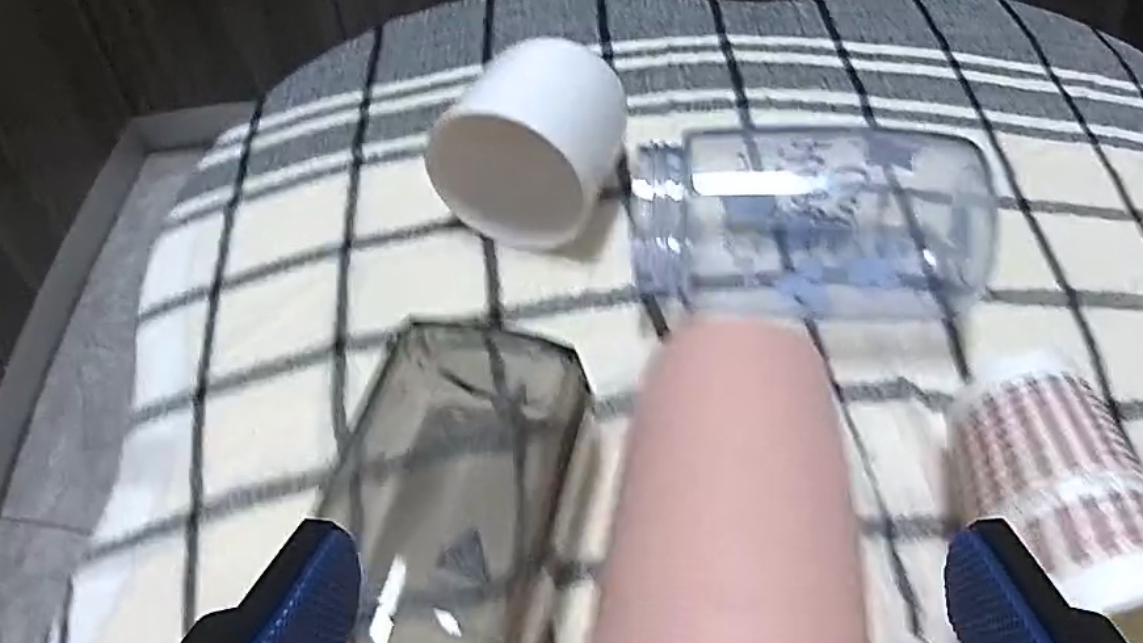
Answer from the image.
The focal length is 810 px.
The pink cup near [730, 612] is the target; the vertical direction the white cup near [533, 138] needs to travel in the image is down.
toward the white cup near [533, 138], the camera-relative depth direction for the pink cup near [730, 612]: farther
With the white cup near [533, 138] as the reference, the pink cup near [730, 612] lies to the right in the picture.
